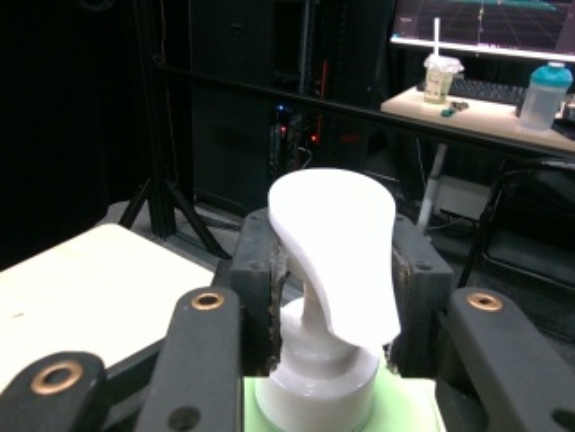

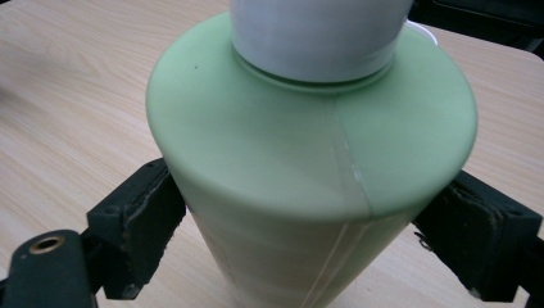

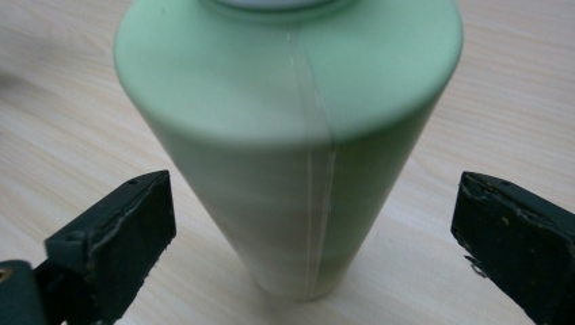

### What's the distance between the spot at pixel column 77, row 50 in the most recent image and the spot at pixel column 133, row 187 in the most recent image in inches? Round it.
16 in.

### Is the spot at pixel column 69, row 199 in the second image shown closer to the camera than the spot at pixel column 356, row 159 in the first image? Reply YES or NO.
YES.

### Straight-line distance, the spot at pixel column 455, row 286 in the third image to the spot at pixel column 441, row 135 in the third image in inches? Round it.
5 in.

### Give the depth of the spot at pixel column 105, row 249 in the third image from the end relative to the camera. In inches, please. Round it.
26 in.

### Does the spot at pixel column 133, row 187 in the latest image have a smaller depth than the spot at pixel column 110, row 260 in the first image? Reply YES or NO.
YES.

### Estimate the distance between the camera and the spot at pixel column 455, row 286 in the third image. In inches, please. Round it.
8 in.

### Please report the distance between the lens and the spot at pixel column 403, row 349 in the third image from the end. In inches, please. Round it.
3 in.

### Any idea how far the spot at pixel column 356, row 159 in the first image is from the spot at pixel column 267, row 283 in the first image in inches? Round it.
81 in.

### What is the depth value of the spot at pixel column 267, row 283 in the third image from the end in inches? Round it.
3 in.

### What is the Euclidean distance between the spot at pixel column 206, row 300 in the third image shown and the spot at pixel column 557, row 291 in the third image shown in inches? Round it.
8 in.

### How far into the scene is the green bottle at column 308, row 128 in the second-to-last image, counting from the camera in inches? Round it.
2 in.

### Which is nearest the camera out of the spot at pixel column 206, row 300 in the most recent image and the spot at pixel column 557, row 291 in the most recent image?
The spot at pixel column 557, row 291 in the most recent image.

